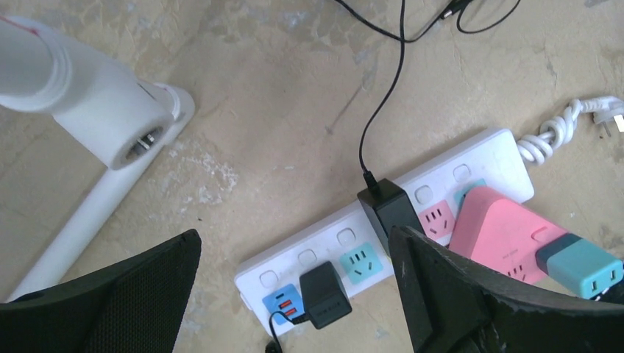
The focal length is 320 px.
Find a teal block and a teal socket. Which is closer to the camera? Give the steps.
Teal block: at (582, 266), depth ≈ 26.4 cm
Teal socket: at (360, 262), depth ≈ 30.7 cm
Compare the depths: 26.4 < 30.7
Closer to the camera: teal block
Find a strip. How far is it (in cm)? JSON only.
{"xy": [471, 151], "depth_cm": 29.8}
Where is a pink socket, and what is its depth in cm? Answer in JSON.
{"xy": [435, 218], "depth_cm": 30.7}
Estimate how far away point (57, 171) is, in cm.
29.7
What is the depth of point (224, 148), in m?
0.306
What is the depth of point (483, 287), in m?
0.075
